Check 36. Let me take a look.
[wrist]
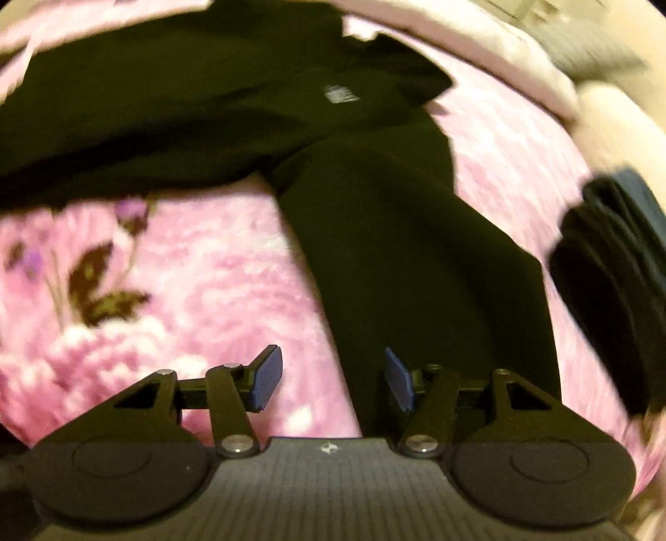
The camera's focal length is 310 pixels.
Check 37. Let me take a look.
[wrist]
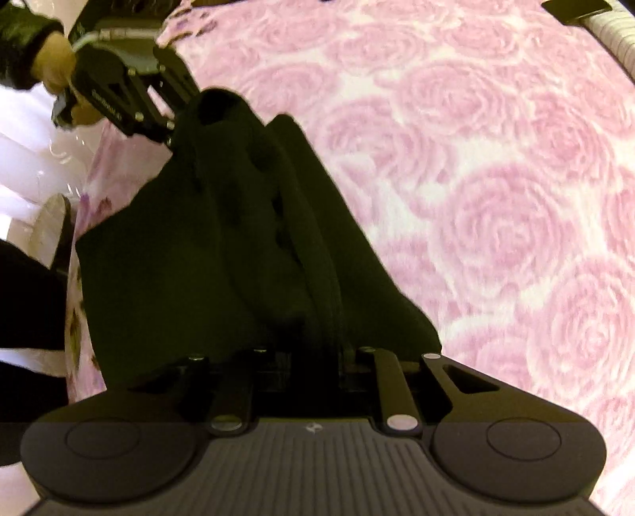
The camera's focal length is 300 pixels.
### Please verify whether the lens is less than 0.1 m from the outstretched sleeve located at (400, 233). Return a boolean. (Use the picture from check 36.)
false

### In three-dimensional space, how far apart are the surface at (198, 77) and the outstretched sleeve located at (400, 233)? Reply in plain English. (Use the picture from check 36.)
About 0.279 m apart.

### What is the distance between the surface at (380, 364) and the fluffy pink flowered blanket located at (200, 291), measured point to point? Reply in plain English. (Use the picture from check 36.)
0.108 m or so.

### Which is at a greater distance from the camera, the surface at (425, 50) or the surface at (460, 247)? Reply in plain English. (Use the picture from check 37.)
The surface at (425, 50) is more distant.

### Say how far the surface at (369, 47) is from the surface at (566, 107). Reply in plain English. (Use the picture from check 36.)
It comes to 0.697 m.

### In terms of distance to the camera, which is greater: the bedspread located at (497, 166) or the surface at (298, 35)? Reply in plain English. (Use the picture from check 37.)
Farther: the surface at (298, 35)

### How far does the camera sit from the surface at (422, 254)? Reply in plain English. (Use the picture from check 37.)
It's 0.232 m away.

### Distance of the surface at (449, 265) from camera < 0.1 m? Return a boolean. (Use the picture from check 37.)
false

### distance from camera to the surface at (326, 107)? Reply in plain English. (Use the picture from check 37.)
It's roughly 0.281 m from the lens.

